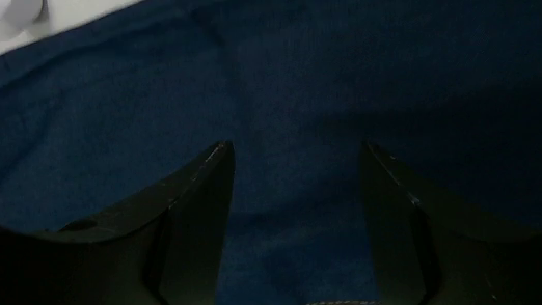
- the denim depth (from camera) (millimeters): 160
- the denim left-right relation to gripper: right
